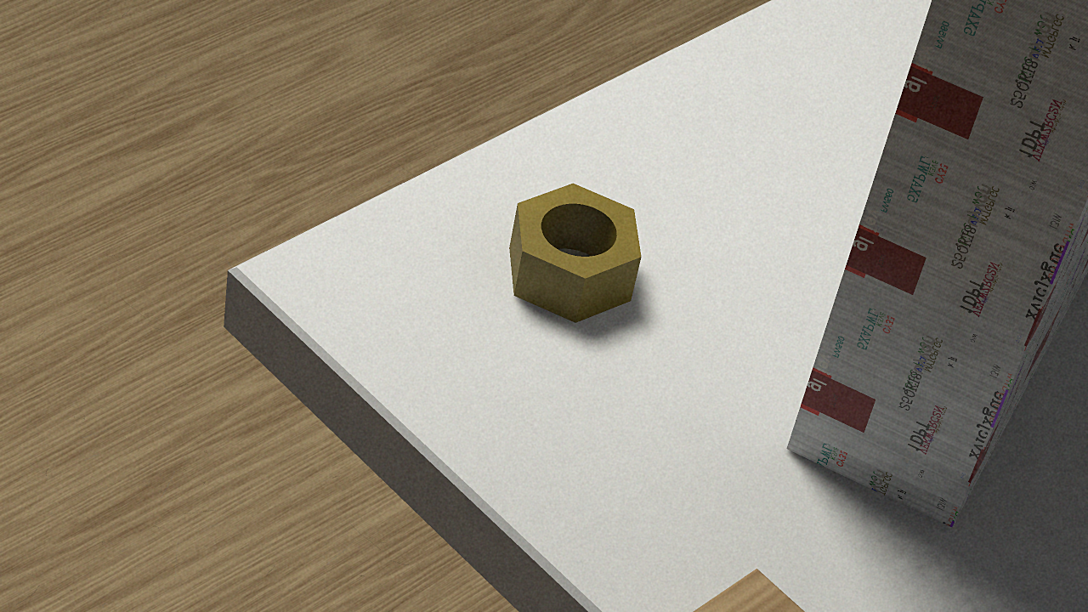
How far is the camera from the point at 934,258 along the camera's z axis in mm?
668

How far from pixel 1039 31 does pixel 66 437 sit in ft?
3.55

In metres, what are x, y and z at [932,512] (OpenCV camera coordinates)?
(0.118, 0.063, 0.728)

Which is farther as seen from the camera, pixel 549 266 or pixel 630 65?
pixel 630 65

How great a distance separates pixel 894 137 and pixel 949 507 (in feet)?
0.43

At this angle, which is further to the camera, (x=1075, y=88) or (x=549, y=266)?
(x=549, y=266)

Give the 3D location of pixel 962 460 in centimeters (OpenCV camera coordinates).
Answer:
(12.4, 4.6, 70.9)

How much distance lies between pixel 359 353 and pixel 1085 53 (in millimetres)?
251

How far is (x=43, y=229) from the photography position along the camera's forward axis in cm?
171.8

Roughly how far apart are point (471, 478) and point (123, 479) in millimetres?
890

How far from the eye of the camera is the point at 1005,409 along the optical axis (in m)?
0.71

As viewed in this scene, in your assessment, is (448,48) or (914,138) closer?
(914,138)

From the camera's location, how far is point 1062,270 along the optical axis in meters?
0.67

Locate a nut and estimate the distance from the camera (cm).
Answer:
(566, 273), 75.5 cm

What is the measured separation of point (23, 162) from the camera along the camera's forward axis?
1.76 meters

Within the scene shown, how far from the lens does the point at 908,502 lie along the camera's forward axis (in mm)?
730

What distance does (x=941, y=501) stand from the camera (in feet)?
2.37

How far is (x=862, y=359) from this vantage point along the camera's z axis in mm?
704
